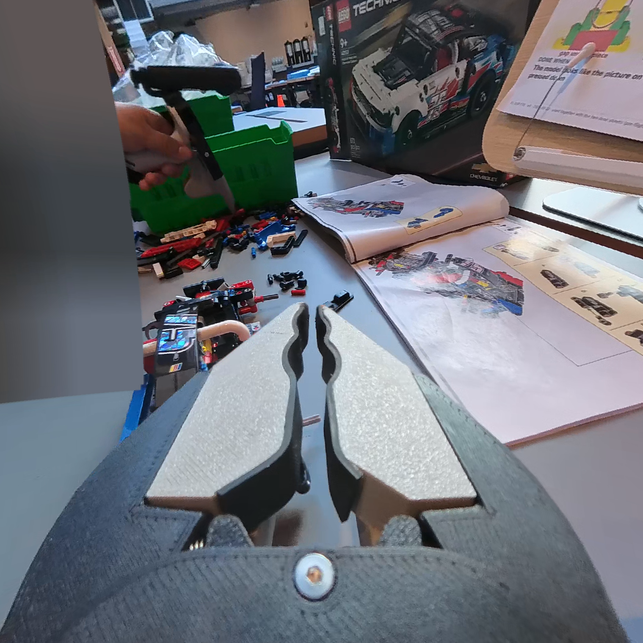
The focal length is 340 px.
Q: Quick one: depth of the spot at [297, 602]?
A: 4.5 cm
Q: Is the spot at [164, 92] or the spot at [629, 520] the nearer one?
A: The spot at [629, 520]
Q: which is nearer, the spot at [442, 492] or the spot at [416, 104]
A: The spot at [442, 492]
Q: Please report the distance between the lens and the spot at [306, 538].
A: 16.2 cm
